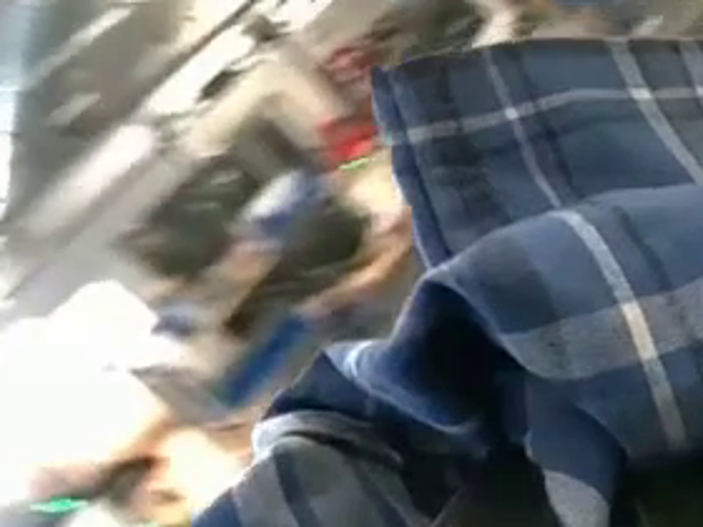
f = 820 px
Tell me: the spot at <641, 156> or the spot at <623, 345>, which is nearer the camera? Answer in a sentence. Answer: Looking at the spot at <641, 156> and the spot at <623, 345>, the camera sits closer to the spot at <623, 345>.
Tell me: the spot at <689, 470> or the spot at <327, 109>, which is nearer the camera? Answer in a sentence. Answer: Looking at the spot at <689, 470> and the spot at <327, 109>, the camera sits closer to the spot at <689, 470>.
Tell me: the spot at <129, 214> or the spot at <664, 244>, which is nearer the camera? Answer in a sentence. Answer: Looking at the spot at <129, 214> and the spot at <664, 244>, the camera sits closer to the spot at <664, 244>.
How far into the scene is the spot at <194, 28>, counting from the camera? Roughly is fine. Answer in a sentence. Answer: The z-distance from the camera to the spot at <194, 28> is 3642 mm.
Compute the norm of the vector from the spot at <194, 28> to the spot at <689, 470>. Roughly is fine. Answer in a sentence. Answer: The actual distance between the spot at <194, 28> and the spot at <689, 470> is close to 3755 mm.
